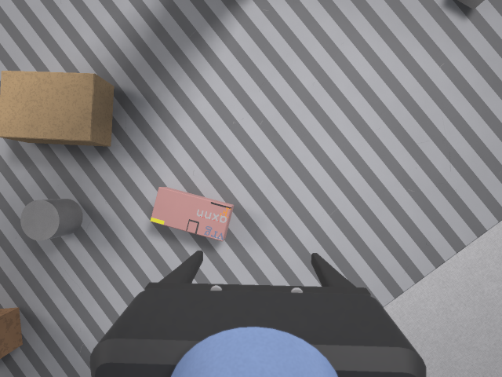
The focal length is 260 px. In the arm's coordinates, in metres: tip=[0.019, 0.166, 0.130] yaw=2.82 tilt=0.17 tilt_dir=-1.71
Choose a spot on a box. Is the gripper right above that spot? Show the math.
Box: pixel (192, 213)
Spot straight below the gripper: (260, 230)
Error right in the picture ≈ -0.066 m
Error up in the picture ≈ 0.019 m
Picture right, in the arm's axes = (cos(yaw), sin(yaw)) = (cos(2.82), sin(2.82)) = (-0.949, 0.316)
Picture up, in the arm's axes = (-sin(yaw), cos(yaw)) = (-0.316, -0.949)
Move = error right * picture right + error up * picture up = -0.066 * (-0.949, 0.316) + 0.019 * (-0.316, -0.949) = (0.057, -0.039) m
Target = tip + move = (0.019, 0.166) + (0.057, -0.039) = (0.076, 0.127) m
Distance to move = sqrt(0.057^2 + (-0.039)^2) = 0.069 m
Lined up (within 0.02 m)? 0.069 >= 0.02, so no
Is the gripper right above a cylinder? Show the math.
Cylinder: pixel (51, 218)
Spot straight below the gripper: (260, 230)
Error right in the picture ≈ -0.202 m
Error up in the picture ≈ 0.013 m
Picture right, in the arm's axes = (cos(yaw), sin(yaw)) = (cos(2.82), sin(2.82)) = (-0.949, 0.316)
Picture up, in the arm's axes = (-sin(yaw), cos(yaw)) = (-0.316, -0.949)
Move = error right * picture right + error up * picture up = -0.202 * (-0.949, 0.316) + 0.013 * (-0.316, -0.949) = (0.188, -0.076) m
Target = tip + move = (0.019, 0.166) + (0.188, -0.076) = (0.207, 0.090) m
Distance to move = sqrt(0.188^2 + (-0.076)^2) = 0.203 m
Lined up (within 0.02 m)? 0.203 >= 0.02, so no
